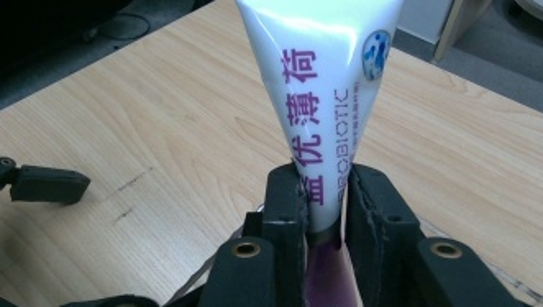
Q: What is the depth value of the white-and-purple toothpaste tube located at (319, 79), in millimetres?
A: approximately 72mm
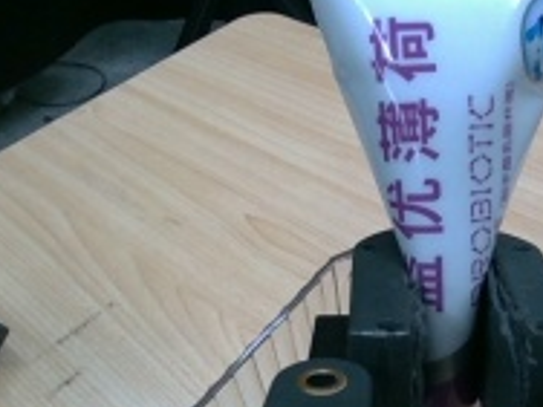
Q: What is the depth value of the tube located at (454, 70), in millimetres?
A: approximately 67mm
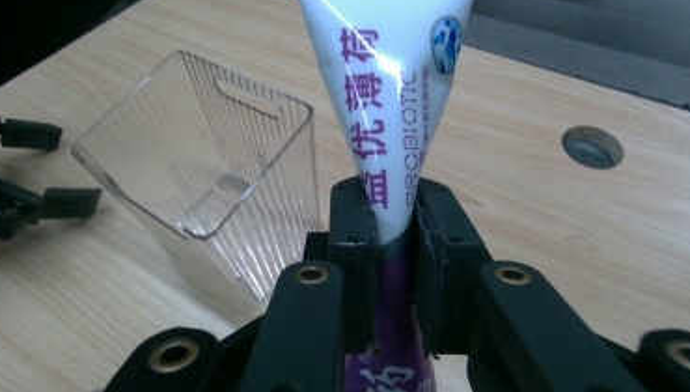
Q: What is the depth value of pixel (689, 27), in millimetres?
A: approximately 1343mm
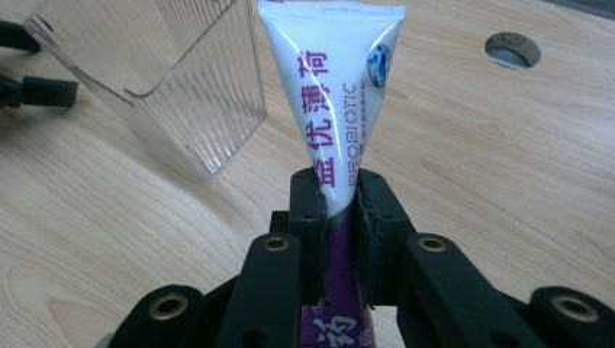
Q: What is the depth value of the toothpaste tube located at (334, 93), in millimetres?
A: approximately 72mm
